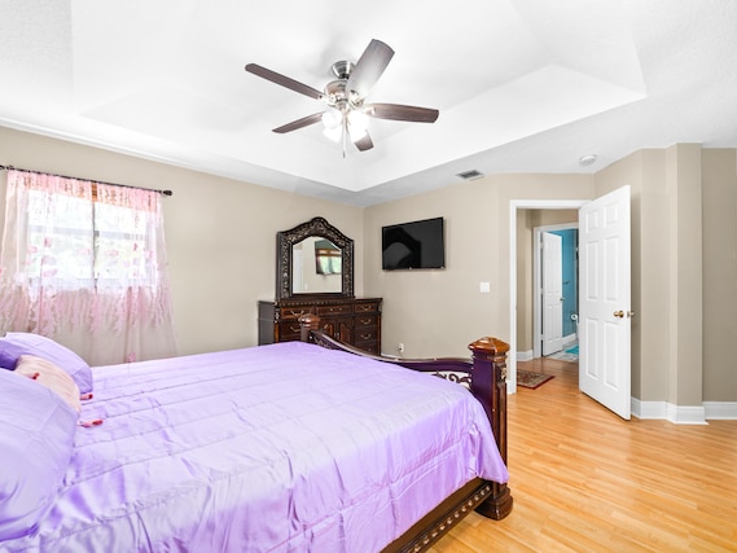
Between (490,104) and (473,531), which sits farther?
(490,104)

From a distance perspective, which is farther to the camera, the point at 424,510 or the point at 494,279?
the point at 494,279

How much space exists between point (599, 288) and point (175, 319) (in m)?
4.25

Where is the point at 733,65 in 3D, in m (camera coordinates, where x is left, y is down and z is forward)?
(-2.07, -1.20, 1.82)

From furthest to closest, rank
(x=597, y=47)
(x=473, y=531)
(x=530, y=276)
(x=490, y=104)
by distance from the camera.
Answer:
1. (x=530, y=276)
2. (x=490, y=104)
3. (x=597, y=47)
4. (x=473, y=531)

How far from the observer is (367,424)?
4.14 feet

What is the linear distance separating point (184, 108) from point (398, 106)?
1862 millimetres

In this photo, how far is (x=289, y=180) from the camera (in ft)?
12.9

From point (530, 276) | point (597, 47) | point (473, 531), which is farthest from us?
point (530, 276)

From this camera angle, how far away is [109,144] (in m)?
3.04

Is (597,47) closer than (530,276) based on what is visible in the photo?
Yes

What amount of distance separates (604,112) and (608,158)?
3.56 ft

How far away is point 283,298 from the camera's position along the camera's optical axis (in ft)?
13.9

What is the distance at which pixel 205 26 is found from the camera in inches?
82.2

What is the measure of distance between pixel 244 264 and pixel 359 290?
70.8 inches

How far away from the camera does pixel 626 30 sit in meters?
1.75

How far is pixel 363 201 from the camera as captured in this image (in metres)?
4.88

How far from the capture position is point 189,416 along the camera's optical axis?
1357mm

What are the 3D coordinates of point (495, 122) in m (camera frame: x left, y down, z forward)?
(-1.09, -1.31, 2.84)

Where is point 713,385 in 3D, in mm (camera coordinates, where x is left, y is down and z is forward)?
(-3048, 961, 2844)

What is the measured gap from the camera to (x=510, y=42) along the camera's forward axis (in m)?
2.11

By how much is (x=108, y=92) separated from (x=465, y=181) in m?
3.33

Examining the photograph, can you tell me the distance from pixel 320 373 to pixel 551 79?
2.57 metres
